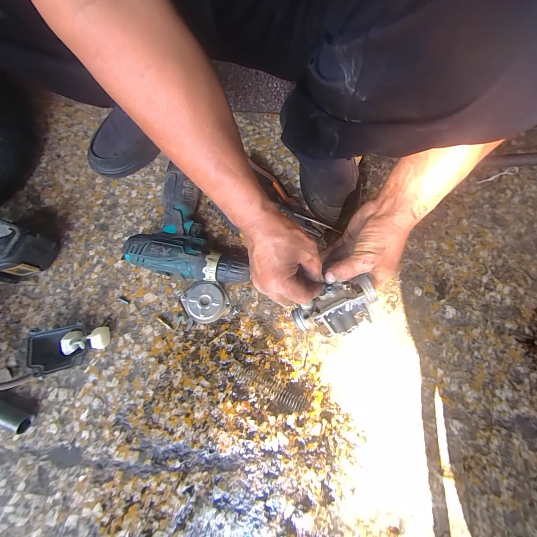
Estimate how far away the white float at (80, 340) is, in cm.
36.1
